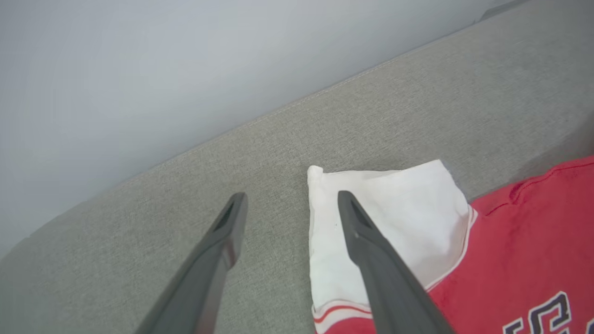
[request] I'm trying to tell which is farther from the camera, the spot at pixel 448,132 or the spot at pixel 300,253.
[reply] spot at pixel 448,132
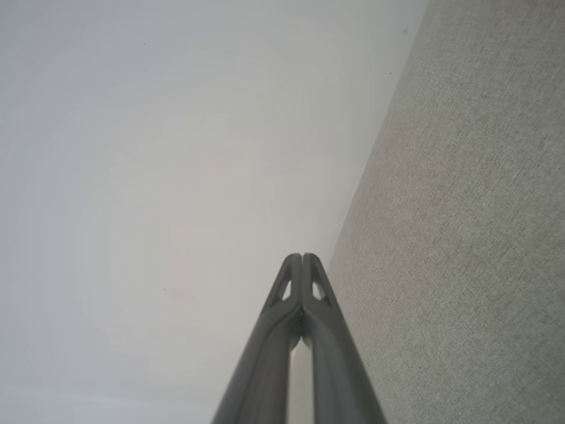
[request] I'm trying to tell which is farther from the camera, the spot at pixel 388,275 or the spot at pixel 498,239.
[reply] spot at pixel 388,275
